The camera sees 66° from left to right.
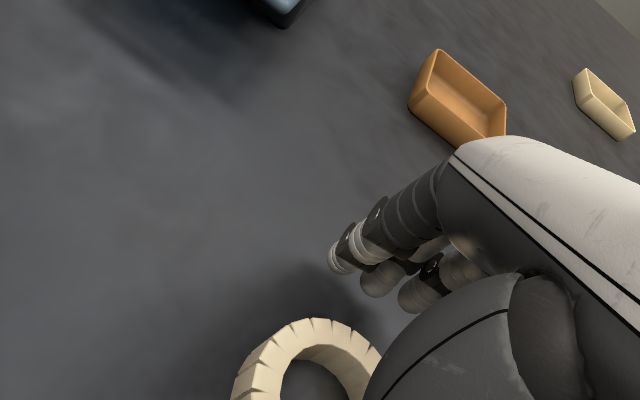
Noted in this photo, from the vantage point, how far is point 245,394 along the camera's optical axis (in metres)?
0.22

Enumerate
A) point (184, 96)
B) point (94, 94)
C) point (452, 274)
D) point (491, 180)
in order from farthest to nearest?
1. point (184, 96)
2. point (94, 94)
3. point (452, 274)
4. point (491, 180)

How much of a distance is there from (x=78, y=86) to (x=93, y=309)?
13.2 cm

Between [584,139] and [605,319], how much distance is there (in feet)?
2.35

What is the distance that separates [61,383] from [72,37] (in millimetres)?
202

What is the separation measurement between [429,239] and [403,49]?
0.38 meters

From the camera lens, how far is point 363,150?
1.299ft

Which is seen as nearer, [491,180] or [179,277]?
[491,180]

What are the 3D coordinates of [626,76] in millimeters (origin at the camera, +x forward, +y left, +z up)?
(1103, -681, 274)

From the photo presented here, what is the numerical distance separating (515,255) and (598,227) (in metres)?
0.02

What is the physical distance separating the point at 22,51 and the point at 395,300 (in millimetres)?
263

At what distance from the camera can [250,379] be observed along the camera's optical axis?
0.715ft

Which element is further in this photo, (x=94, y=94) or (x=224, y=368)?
(x=94, y=94)

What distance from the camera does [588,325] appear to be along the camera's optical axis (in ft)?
0.28

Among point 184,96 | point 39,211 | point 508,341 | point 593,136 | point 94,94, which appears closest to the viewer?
point 508,341

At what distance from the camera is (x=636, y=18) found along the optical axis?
325.1 centimetres

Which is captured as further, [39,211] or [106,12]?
[106,12]

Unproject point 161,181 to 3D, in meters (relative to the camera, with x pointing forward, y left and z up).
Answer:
(0.274, 0.088, 0.010)

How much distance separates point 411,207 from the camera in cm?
19.5

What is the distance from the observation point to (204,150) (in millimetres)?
304

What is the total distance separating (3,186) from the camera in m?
0.23

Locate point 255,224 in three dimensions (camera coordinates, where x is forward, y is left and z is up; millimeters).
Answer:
(294, 38, -15)

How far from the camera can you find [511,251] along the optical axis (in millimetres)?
114
